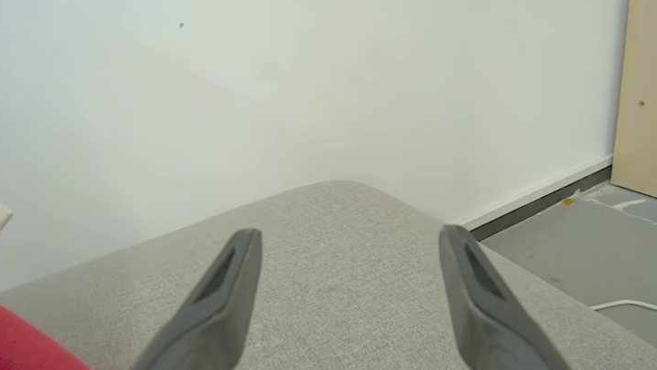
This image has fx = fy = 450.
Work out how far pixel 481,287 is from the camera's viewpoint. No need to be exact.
9 cm or so.
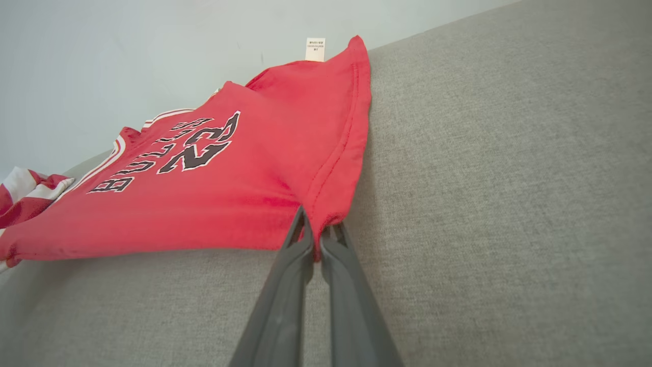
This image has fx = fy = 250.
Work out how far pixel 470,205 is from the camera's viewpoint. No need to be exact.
13 cm or so.
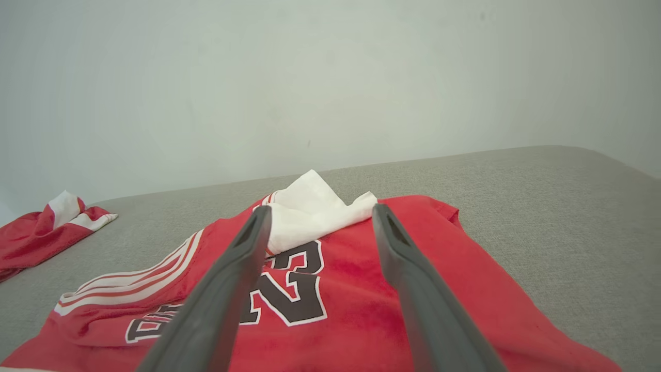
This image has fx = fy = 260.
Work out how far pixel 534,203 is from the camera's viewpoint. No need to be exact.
27 cm or so.
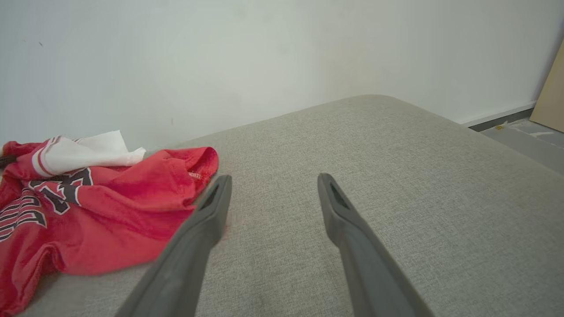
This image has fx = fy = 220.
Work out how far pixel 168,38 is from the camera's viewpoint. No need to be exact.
49 cm or so.
